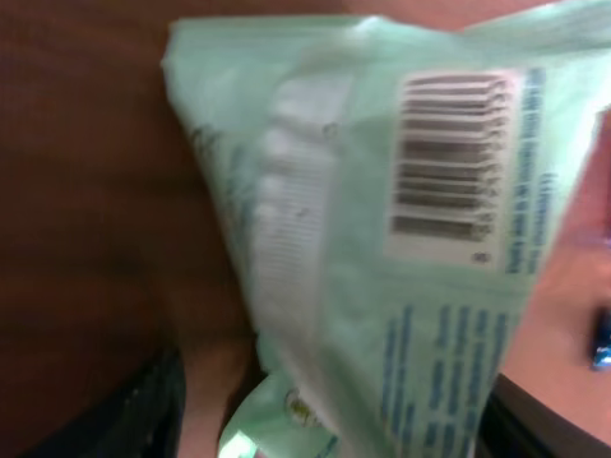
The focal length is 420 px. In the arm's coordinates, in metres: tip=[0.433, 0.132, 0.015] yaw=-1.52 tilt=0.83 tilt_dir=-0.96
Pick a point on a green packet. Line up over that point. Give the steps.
Green packet: at (403, 280)
Where the gripper would land: (241, 355)
Gap right in the image ≈ -0.007 m (measured in the arm's xy plane; from this camera angle, the point appears right of the landing spot)
Gap up in the image ≈ 0.027 m
Image right, in the arm's axes = (cos(yaw), sin(yaw)) = (cos(-1.52), sin(-1.52)) = (0.051, -0.999)
Image up, in the arm's axes = (-sin(yaw), cos(yaw)) = (0.999, 0.051)
Move = gap right × image right + gap up × image up = -0.007 × (0.051, -0.999) + 0.027 × (0.999, 0.051) = (0.027, 0.008) m
Target = tip + move = (0.433, 0.132) + (0.027, 0.008) = (0.460, 0.140) m
Distance to move = √(0.027² + 0.008²) = 0.028 m
Lined up to begin with (within 0.02 m)? 0.028 ≥ 0.02, so no
